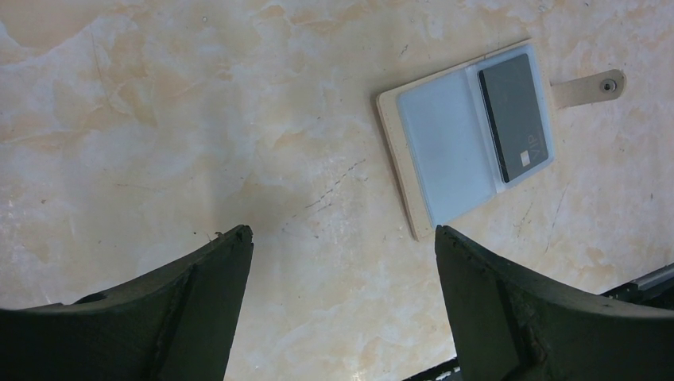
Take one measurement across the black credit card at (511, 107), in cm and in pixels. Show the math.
Real span ~ 8.5 cm
Edge pixels: (502, 62), (526, 171)
Span in the image = sqrt((526 - 502)**2 + (171 - 62)**2) = 112 px
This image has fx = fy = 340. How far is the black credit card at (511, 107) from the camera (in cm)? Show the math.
Depth = focal length * real span / span in the image = 340 * 8.5 / 112 = 25.8 cm
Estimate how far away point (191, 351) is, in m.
0.09
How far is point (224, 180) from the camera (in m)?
0.18
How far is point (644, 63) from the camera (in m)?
0.34
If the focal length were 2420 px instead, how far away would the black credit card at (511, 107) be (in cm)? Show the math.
Depth = focal length * real span / span in the image = 2420 * 8.5 / 112 = 183.7 cm
